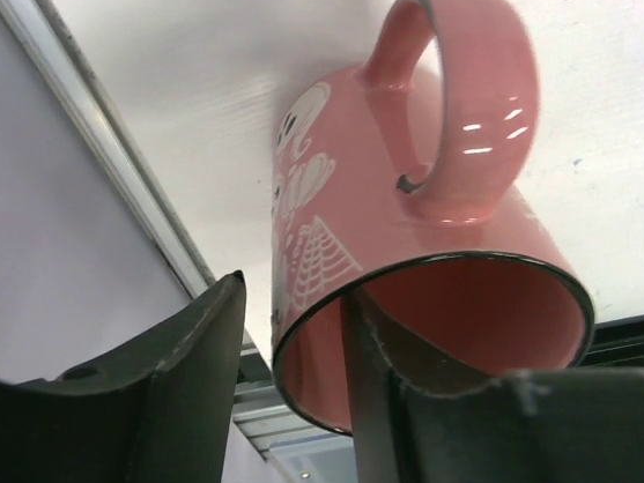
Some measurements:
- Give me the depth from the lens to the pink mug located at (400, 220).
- about 10.7 centimeters
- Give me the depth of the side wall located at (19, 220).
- about 18.7 centimeters
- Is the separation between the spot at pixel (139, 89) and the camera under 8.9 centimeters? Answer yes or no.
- no
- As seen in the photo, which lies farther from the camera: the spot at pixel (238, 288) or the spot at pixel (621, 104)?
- the spot at pixel (621, 104)
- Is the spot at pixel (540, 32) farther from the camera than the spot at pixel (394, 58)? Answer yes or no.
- yes
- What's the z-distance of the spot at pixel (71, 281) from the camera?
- about 21.1 centimeters
